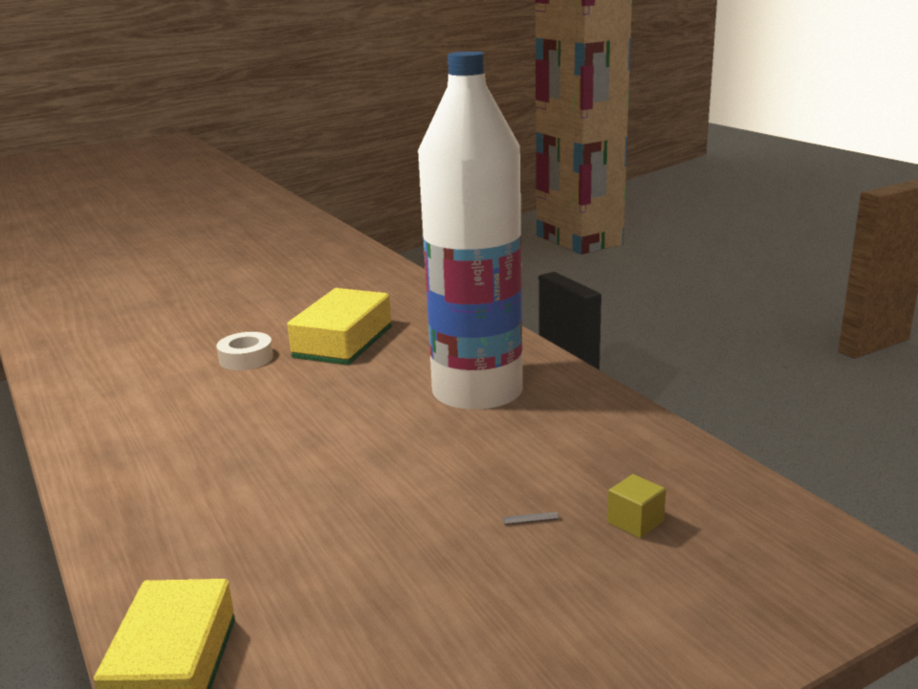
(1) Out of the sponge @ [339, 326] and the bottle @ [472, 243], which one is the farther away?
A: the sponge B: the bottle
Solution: A
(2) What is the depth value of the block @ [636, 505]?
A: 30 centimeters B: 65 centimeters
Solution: B
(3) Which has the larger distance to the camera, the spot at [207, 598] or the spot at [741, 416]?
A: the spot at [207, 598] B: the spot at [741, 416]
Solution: B
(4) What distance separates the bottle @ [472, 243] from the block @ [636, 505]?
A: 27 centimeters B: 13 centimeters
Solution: A
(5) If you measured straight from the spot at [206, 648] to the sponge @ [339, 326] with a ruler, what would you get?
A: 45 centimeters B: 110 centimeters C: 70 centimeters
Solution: A
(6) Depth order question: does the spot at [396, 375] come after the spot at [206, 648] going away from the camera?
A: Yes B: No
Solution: A
